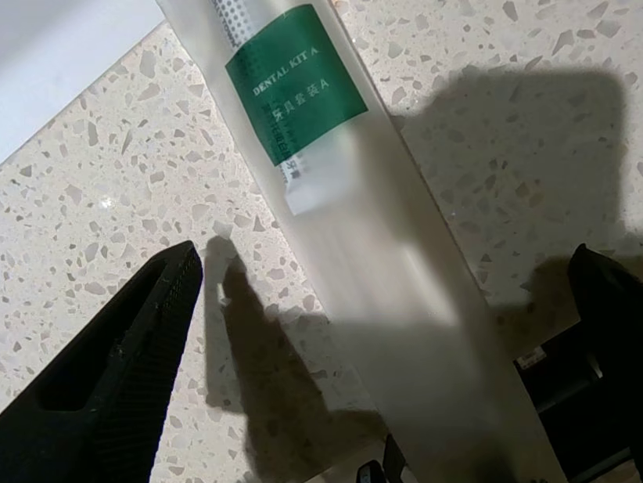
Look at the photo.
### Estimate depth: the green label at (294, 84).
About 118 millimeters.

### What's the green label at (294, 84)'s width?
About 26 millimeters.

